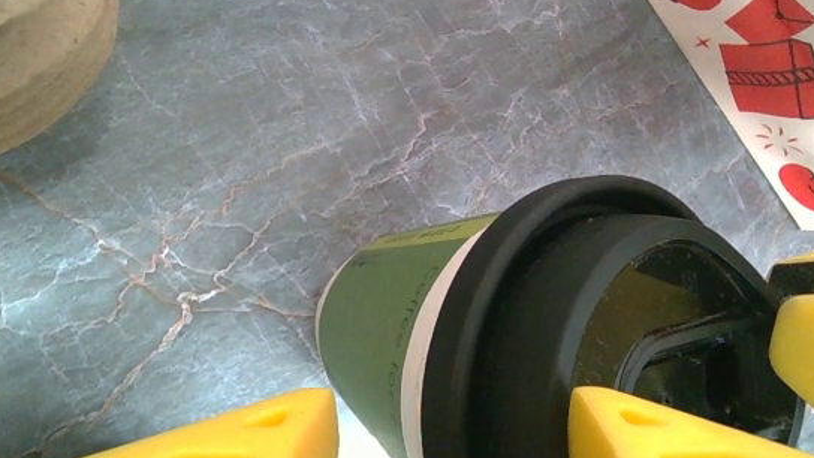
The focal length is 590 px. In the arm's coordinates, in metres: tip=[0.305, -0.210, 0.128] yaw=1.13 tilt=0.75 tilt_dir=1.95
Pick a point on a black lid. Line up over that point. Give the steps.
Black lid: at (508, 361)
Going straight down, the gripper lands at: (435, 408)
Gap right in the image ≈ 0.010 m
Gap up in the image ≈ 0.007 m
Image right, in the arm's axes = (cos(yaw), sin(yaw)) = (cos(1.13), sin(1.13)) = (0.427, 0.904)
Image up, in the arm's axes = (-sin(yaw), cos(yaw)) = (-0.904, 0.427)
Move = gap right × image right + gap up × image up = 0.010 × (0.427, 0.904) + 0.007 × (-0.904, 0.427) = (-0.002, 0.012) m
New position = tip + move = (0.305, -0.210) + (-0.002, 0.012) = (0.303, -0.198) m
Length of the move = √((-0.002)² + 0.012²) = 0.012 m
Lined up before the move (within 0.02 m)? 0.012 < 0.02, so yes
